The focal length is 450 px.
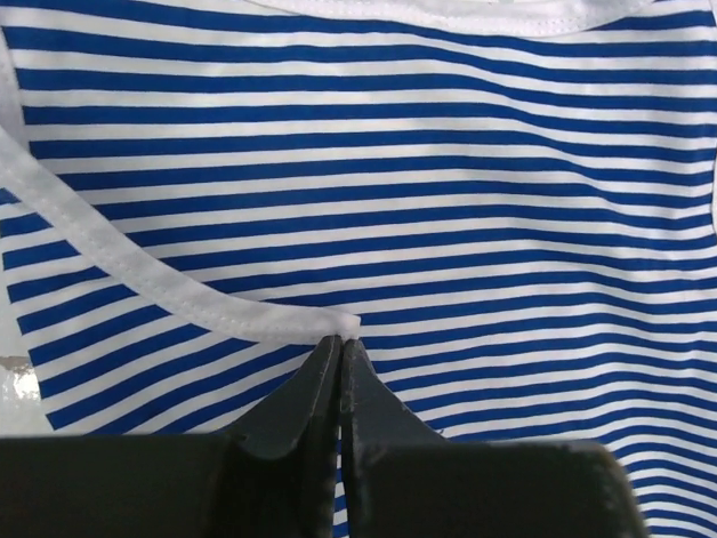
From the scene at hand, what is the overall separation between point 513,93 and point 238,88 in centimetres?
9.9

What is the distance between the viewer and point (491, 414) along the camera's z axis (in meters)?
0.181

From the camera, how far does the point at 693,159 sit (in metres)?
0.181

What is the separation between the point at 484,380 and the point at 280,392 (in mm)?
105

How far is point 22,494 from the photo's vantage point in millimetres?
31

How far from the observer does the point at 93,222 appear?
0.130m

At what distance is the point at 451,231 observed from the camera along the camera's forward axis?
0.160m

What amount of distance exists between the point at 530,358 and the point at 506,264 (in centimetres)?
4.2

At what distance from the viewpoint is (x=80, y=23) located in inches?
4.97

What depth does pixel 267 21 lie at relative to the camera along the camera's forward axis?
0.139m

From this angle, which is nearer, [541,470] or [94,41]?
[541,470]

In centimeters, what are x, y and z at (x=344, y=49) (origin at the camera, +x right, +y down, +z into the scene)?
(-0.5, -7.2, 14.5)

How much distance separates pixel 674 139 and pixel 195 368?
20.5cm

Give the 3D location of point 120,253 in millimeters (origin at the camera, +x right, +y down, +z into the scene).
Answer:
(-71, -5, 134)

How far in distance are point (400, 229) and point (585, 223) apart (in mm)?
76

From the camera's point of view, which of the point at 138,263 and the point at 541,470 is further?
the point at 138,263

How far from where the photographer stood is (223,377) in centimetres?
15.0

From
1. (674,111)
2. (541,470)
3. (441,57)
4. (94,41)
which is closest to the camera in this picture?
(541,470)

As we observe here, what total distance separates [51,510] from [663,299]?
0.733 ft

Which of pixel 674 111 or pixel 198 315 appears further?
pixel 674 111

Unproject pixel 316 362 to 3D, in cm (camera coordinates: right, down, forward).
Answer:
(-1.1, 2.4, 11.6)

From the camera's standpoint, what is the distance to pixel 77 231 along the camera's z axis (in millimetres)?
130

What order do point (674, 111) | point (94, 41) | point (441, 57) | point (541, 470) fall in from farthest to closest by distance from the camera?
point (674, 111) → point (441, 57) → point (94, 41) → point (541, 470)
